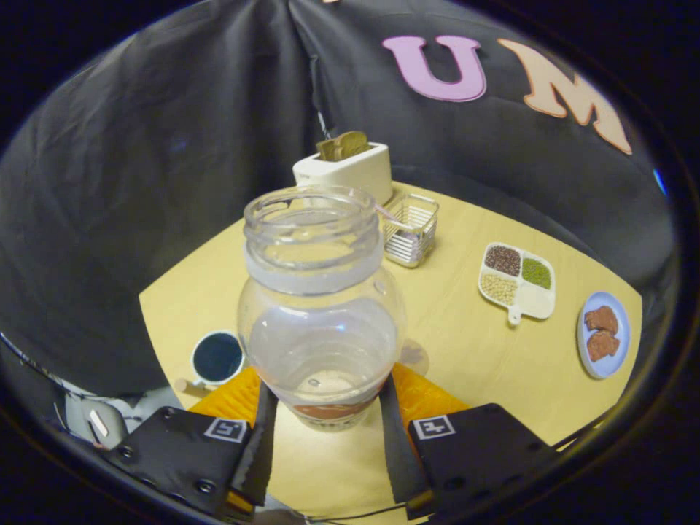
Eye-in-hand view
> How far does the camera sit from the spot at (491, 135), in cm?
~49.0 cm
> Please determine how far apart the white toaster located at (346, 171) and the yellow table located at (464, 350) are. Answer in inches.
~16.2 in
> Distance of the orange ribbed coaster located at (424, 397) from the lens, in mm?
~94 mm
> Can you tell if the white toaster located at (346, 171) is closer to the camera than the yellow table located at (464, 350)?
no
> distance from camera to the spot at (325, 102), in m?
~0.742 m
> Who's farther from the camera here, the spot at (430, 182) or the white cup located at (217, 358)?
the spot at (430, 182)
